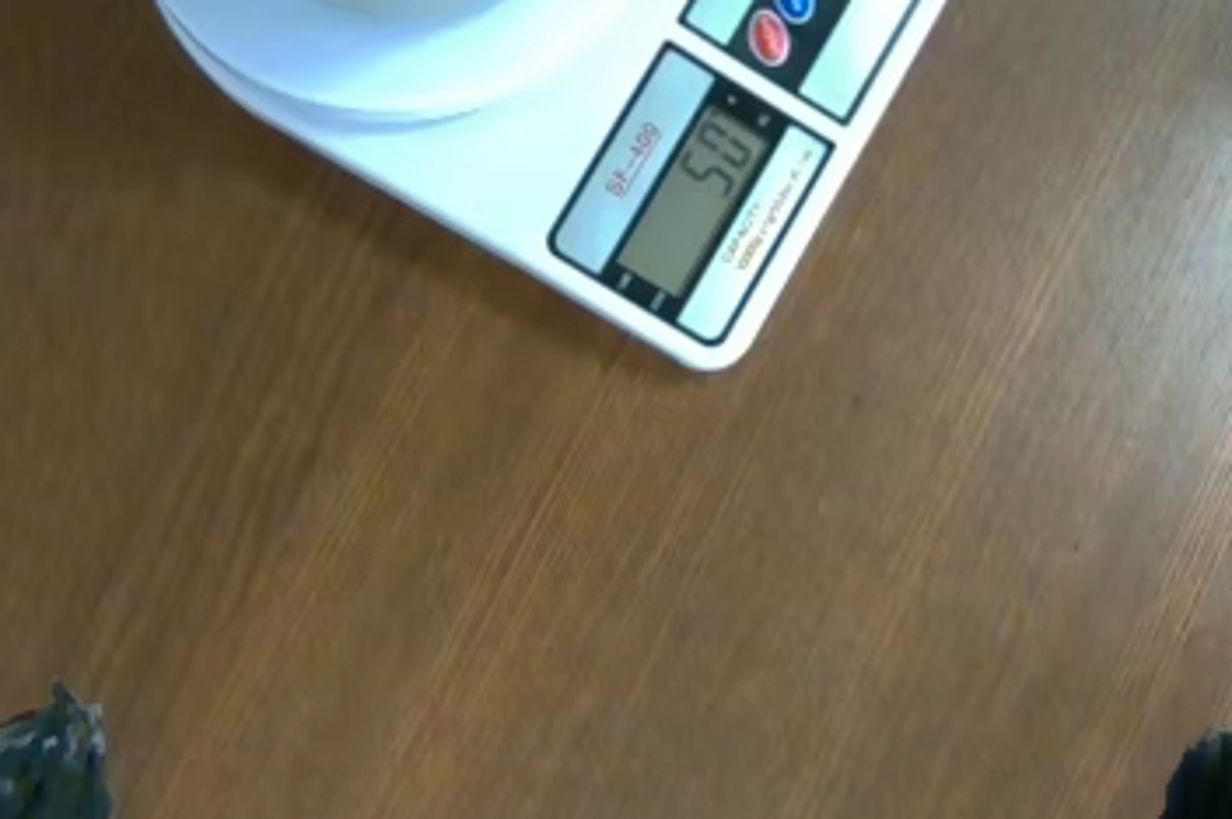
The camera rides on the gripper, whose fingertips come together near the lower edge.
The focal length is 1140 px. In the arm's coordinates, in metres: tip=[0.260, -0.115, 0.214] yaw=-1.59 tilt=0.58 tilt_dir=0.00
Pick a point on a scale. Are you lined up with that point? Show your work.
Scale: pixel (624, 117)
Spot straight below the gripper: (660, 607)
Offset right in the picture ≈ -0.011 m
Offset up in the picture ≈ 0.134 m
Picture right, in the arm's axes = (cos(yaw), sin(yaw)) = (cos(-1.59), sin(-1.59)) = (-0.019, -1.000)
Picture up, in the arm's axes = (-sin(yaw), cos(yaw)) = (1.000, -0.019)
Move = offset right × picture right + offset up × picture up = -0.011 × (-0.019, -1.000) + 0.134 × (1.000, -0.019) = (0.134, 0.008) m
Goal = tip + move = (0.260, -0.115) + (0.134, 0.008) = (0.394, -0.107) m
Length of the move = √(0.134² + 0.008²) = 0.134 m
Lined up (within 0.02 m)? 0.134 ≥ 0.02, so no
